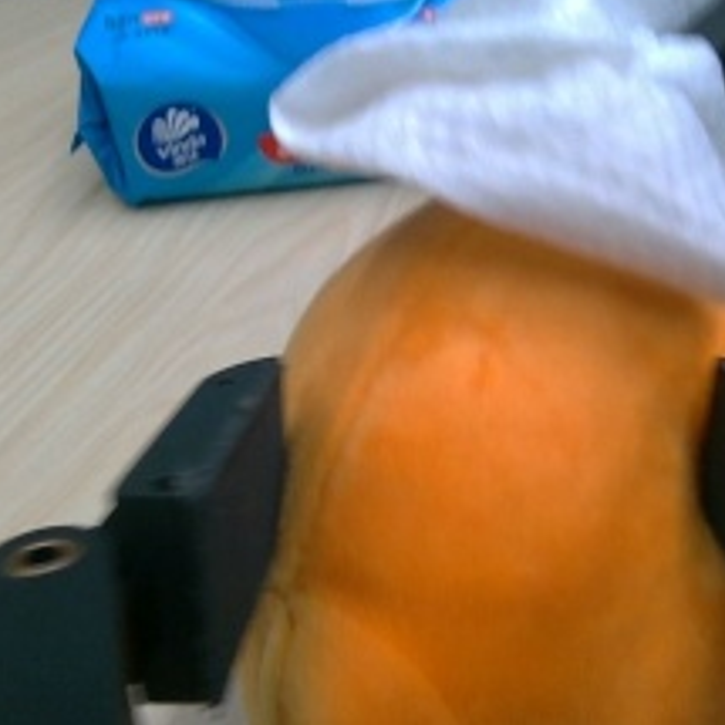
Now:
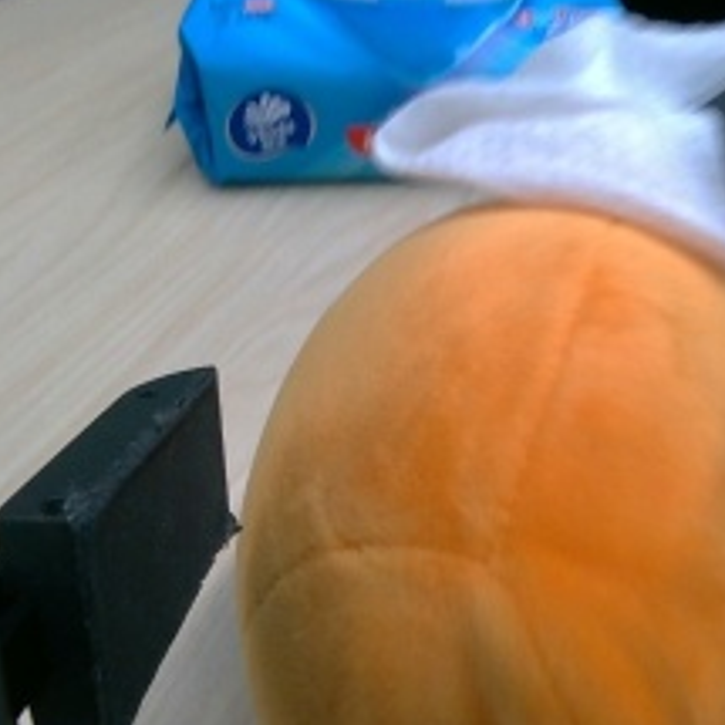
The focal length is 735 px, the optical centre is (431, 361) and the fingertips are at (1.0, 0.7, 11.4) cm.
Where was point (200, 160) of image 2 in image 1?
[112, 180]
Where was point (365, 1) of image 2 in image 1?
[266, 8]
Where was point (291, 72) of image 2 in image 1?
[196, 84]
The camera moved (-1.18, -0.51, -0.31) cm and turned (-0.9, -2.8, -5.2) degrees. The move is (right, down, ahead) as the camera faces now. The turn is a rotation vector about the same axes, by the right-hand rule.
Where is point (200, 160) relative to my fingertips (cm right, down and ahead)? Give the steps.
Match in image 1: (112, 180)
Lens distortion: small
With the camera's turn undone = (112, 180) rotated by (0.9, 2.8, 5.2) degrees = (170, 145)
Parallax in x = 170 - 200 = -30 px
Pixels from centre = 170 - 431 = -261 px
Depth = (focal length * move right - pixels from centre * move ahead) / parallax = (735 * (-1.18) - (-261) * (-0.31)) / (-30) = (-867.3 - 80.91) / (-30) = -948.21 / (-30) = 31.6 cm
Right of the camera = (x - centre x) * depth / focal length = (200 - 431) * 31.6 / 735 = -9.9 cm
Down from the camera = (y - centre y) * depth / focal length = (160 - 361) * 31.6 / 735 = -8.6 cm
From the fingertips = (right, down, depth) - fingertips = (-9.9, -8.6, 31.6) - (1.0, 0.7, 11.4) = (-10.9, -9.3, 20.2) cm
Between the fingers? no
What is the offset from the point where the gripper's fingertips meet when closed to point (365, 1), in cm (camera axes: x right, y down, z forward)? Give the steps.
Match in image 1: (266, 8)
Lens distortion: small
With the camera's turn undone = (266, 8) rotated by (0.9, 2.8, 5.2) degrees = (335, -15)
Parallax in x = 335 - 365 = -30 px
Pixels from centre = 335 - 431 = -96 px
Depth = (focal length * move right - pixels from centre * move ahead) / parallax = (735 * (-1.18) - (-96) * (-0.31)) / (-30) = (-867.3 - 29.76) / (-30) = -897.06 / (-30) = 29.9 cm
Right of the camera: about -2.7 cm
Down from the camera: about -14.8 cm
From the fingertips = (right, down, depth) - fingertips = (-2.7, -14.8, 29.9) - (1.0, 0.7, 11.4) = (-3.7, -15.5, 18.5) cm
Between the fingers? no
